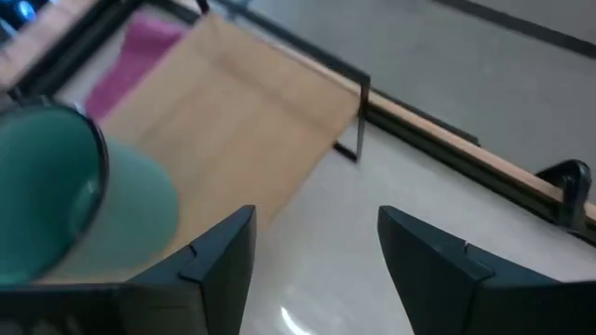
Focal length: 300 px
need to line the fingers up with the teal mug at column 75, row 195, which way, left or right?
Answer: Hmm, left.
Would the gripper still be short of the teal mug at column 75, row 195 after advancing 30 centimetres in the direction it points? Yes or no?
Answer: No
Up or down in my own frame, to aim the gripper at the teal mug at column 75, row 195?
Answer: Move down.
